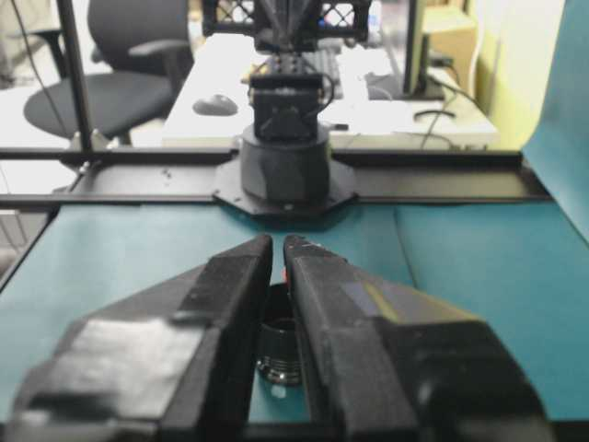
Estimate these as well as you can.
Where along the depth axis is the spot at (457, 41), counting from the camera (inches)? approx. 76.3 in
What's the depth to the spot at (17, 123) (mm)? approx. 2173 mm
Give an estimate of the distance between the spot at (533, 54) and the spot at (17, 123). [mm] approx. 1831 mm
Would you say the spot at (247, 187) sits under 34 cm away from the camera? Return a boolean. false
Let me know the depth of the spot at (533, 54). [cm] approx. 162.8 cm
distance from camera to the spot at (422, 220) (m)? approx. 0.805 m
